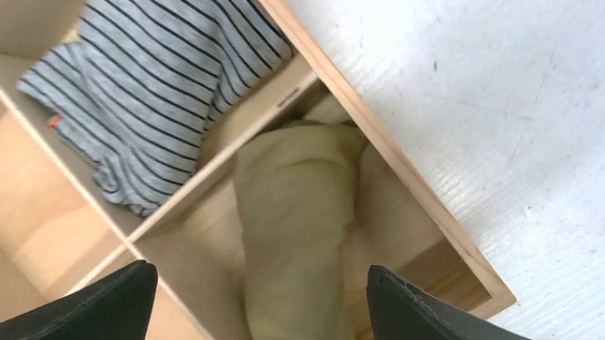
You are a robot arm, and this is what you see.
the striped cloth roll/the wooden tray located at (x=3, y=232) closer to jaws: the striped cloth roll
